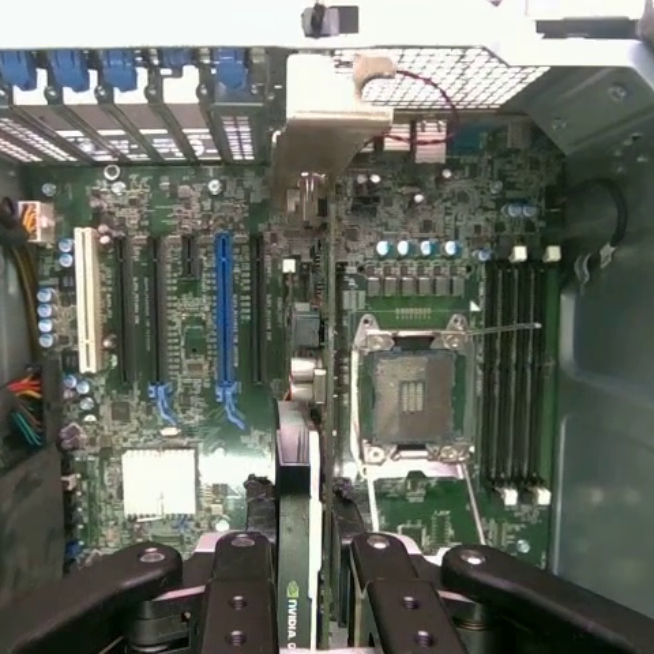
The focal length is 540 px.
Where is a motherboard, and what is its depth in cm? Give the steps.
Location: (192, 300)
Opposite edges: (43, 346), (555, 345)
Size in the image = √((555 - 43)² + (346 - 345)²) = 512 px
Actual size ≈ 31.5 cm
Depth = focal length · actual size / size in the image = 540 · 31.5 / 512 = 33.2 cm
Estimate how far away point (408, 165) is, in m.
0.323
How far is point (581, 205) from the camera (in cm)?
30.5
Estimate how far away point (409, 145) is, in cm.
29.4
